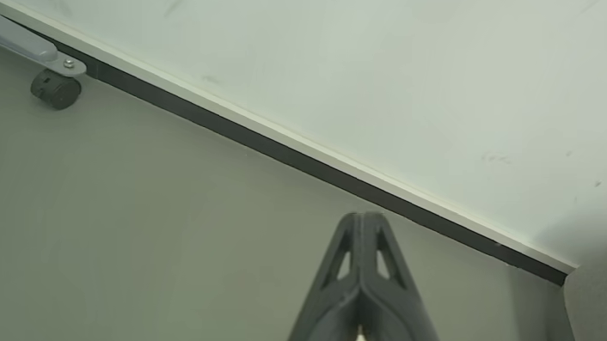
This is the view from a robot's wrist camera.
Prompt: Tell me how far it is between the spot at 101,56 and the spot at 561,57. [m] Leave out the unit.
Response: 0.698

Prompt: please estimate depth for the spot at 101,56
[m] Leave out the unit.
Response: 0.708

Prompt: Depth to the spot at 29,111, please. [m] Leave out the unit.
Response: 0.653

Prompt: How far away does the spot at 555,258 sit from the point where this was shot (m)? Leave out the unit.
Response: 0.764

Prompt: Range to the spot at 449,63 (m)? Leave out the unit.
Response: 0.608

